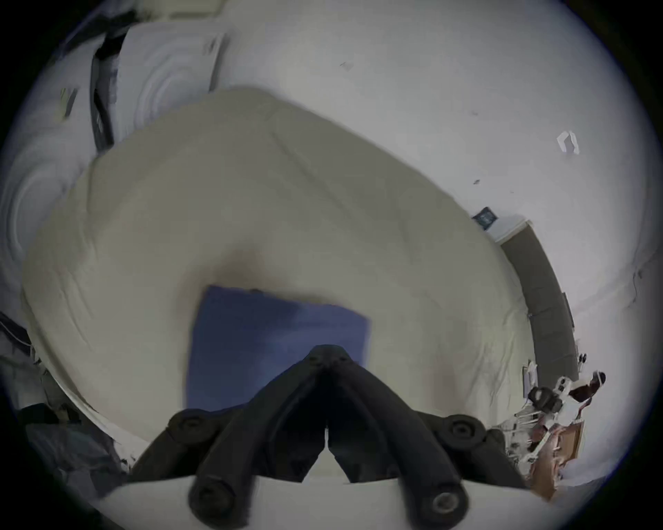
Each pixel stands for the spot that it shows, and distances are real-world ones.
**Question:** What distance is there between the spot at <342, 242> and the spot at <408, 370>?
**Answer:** 27.0 centimeters.

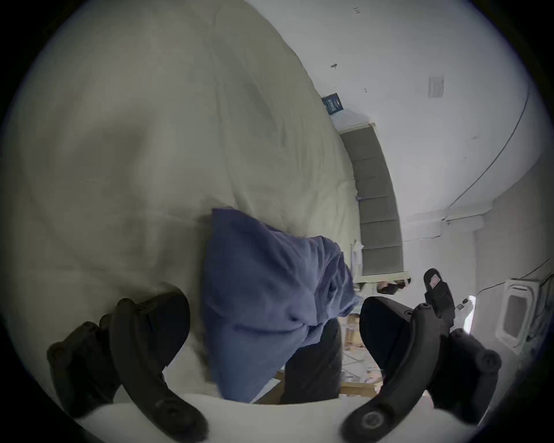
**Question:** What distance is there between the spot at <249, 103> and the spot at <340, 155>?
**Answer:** 74.0 centimeters.

